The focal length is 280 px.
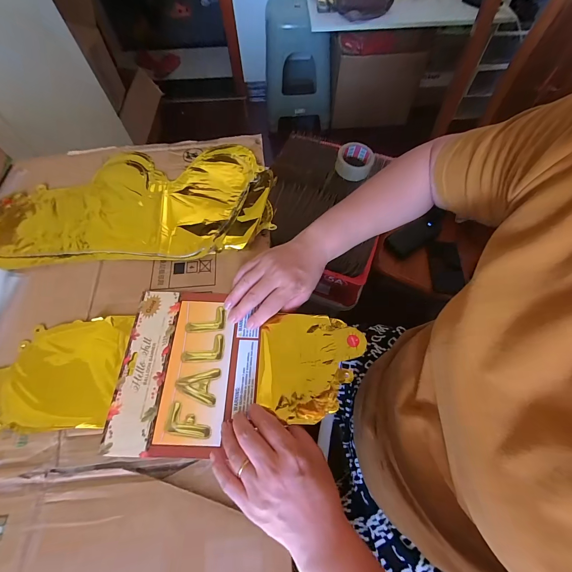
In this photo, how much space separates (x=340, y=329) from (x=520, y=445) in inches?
7.92

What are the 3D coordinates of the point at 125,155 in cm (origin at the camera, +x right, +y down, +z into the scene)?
(-29.2, -23.8, 51.8)

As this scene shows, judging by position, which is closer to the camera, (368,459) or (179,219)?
(368,459)

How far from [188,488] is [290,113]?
1.946 m

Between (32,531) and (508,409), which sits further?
(32,531)

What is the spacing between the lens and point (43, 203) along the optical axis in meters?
0.468

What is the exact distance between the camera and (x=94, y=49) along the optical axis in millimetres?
1091

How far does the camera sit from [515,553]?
180mm

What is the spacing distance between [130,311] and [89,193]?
0.241 m

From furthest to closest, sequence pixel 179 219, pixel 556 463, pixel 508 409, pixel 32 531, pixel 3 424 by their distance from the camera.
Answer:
pixel 179 219
pixel 3 424
pixel 32 531
pixel 508 409
pixel 556 463

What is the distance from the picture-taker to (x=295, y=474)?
0.819ft

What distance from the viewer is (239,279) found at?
370mm

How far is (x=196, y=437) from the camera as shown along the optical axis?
31.1 centimetres

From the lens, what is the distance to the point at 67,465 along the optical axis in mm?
303

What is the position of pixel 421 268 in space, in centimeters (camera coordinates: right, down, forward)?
(37.3, -4.9, 78.1)

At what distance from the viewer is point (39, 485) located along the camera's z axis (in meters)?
0.296

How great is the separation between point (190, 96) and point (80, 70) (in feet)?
4.467

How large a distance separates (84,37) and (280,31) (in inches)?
32.48

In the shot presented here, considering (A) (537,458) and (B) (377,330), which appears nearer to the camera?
(A) (537,458)

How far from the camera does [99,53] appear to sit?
1.114m

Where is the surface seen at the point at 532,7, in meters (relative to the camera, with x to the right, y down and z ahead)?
(1.378, -1.553, 1.588)

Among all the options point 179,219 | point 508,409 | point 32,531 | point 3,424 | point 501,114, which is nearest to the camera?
point 508,409

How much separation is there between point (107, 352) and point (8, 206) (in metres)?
0.353
